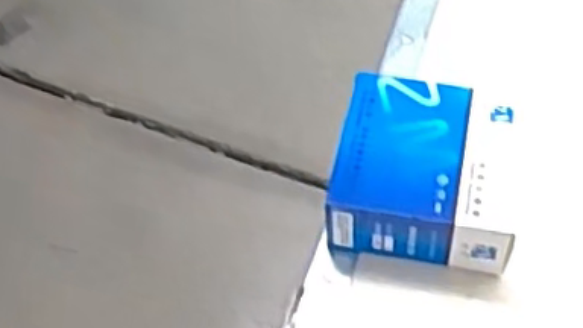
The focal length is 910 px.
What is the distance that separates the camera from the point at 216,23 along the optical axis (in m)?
1.170

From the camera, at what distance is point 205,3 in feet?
3.897

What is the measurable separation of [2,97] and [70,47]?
0.366ft

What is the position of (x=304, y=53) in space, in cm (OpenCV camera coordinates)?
(1.6, -13.7, 112.6)

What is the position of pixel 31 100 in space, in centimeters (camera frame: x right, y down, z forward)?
(-30.7, -7.5, 109.3)

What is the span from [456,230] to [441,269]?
3.4cm

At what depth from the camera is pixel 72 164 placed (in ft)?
3.489

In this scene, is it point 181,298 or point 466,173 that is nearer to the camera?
point 466,173

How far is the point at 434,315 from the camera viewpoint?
1.376ft

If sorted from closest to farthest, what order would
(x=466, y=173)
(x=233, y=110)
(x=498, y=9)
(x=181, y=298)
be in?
1. (x=466, y=173)
2. (x=498, y=9)
3. (x=181, y=298)
4. (x=233, y=110)

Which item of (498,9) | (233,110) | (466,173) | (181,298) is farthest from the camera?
(233,110)

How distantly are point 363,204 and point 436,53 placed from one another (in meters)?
0.134

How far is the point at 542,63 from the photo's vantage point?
1.645ft

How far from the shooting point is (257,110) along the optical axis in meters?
1.086

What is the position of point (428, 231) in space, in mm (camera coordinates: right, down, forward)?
(63, 31, 412)

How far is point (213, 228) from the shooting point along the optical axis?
101.6cm

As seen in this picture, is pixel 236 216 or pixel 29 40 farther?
pixel 29 40

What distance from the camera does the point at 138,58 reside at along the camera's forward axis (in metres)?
1.137

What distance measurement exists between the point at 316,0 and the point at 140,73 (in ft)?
0.801

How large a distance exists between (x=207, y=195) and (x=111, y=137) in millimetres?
140

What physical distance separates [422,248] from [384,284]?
26mm

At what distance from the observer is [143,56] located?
1.135 meters
